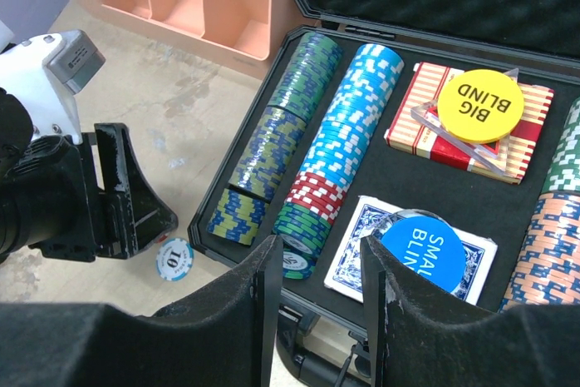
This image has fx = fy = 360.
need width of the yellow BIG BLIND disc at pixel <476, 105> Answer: 50 millimeters
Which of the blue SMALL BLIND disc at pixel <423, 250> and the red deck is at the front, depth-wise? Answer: the blue SMALL BLIND disc
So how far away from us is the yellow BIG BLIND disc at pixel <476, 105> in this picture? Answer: 221 millimeters
